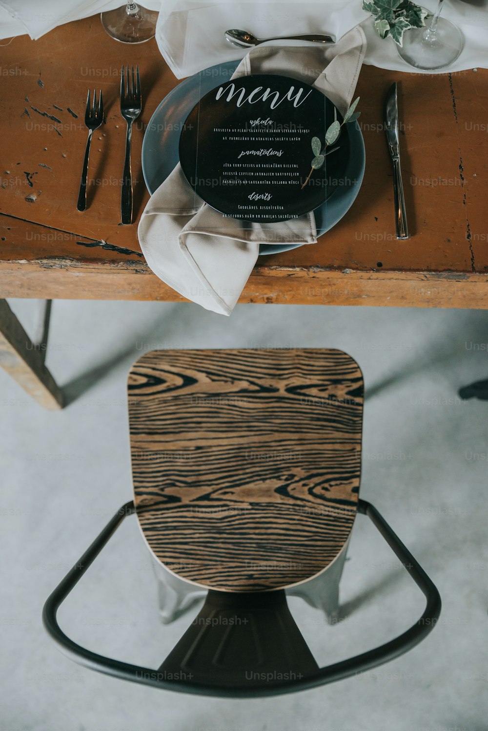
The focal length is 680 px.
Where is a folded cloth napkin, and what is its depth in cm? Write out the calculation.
Location: (217, 237)
Edge pixels: (177, 289), (353, 29)
Span in the image = √((353 - 177)² + (289 - 29)²) = 314 px
True span ≈ 39.4 cm
Depth = focal length × true span / span in the image = 680 × 39.4 / 314 = 85.3 cm
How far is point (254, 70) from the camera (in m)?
0.883
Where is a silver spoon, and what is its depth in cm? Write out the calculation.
Location: (254, 41)
Edge pixels: (226, 38), (335, 39)
Span in the image = √((335 - 226)² + (39 - 38)²) = 109 px
True span ≈ 15.1 cm
Depth = focal length × true span / span in the image = 680 × 15.1 / 109 = 94.2 cm
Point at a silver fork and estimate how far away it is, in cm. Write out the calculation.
Location: (129, 117)
Edge pixels: (125, 222), (132, 67)
Span in the image = √((132 - 125)² + (222 - 67)²) = 155 px
True span ≈ 20.9 cm
Depth = focal length × true span / span in the image = 680 × 20.9 / 155 = 91.7 cm
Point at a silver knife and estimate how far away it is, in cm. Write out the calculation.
Location: (395, 159)
Edge pixels: (391, 86), (402, 237)
Span in the image = √((402 - 391)² + (237 - 86)²) = 151 px
True span ≈ 20.1 cm
Depth = focal length × true span / span in the image = 680 × 20.1 / 151 = 90.5 cm
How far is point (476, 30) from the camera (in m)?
0.928
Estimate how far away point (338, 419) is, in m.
1.040
